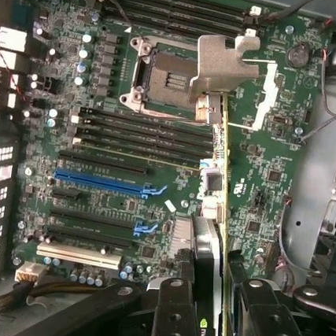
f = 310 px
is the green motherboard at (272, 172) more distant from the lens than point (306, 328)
yes
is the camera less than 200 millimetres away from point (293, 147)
no
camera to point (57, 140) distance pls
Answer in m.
0.325 metres
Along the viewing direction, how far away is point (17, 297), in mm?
285 millimetres
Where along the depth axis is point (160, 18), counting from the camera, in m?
0.301 metres
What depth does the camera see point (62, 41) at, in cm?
31.0 centimetres
